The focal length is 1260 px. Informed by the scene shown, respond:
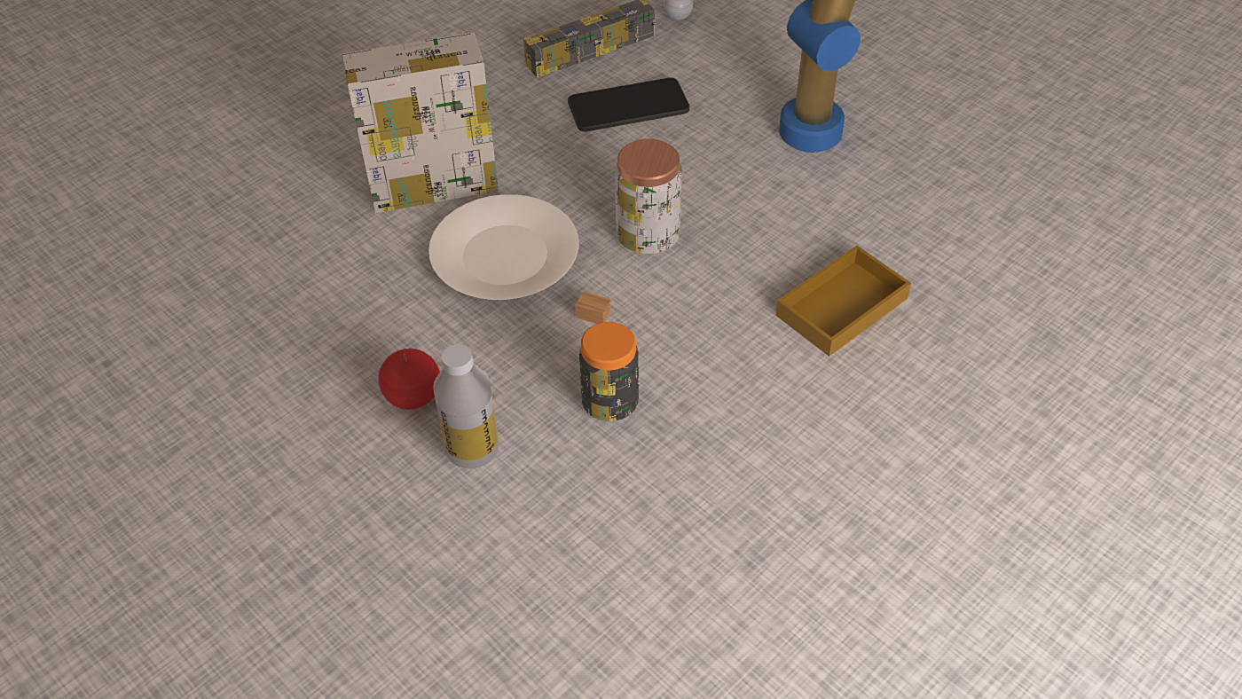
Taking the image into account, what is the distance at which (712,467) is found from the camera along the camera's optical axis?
52.48 inches

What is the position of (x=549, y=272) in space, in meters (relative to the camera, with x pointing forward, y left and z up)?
(1.508, 0.086, 0.092)

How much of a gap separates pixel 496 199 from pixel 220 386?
0.411 m

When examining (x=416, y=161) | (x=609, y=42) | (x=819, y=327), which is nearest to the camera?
(x=819, y=327)

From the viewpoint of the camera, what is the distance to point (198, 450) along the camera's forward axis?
53.36 inches

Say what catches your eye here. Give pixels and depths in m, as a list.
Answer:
- plate (503, 247): 1.549 m
- jar (648, 196): 1.464 m

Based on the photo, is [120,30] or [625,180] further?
[120,30]

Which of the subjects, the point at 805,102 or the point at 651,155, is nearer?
the point at 651,155

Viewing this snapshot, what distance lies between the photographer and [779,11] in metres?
1.876

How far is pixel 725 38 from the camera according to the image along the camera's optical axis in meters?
1.833

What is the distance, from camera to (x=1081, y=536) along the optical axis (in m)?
1.272

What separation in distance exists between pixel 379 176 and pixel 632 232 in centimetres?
32.5

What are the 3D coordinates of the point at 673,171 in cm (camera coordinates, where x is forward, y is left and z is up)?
(145.8, -6.1, 20.7)

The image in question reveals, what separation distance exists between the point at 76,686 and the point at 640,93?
40.36 inches

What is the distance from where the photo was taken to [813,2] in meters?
1.542

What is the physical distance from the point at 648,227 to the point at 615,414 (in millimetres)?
262

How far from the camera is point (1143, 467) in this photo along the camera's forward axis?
132.7cm

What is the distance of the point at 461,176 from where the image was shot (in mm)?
1587
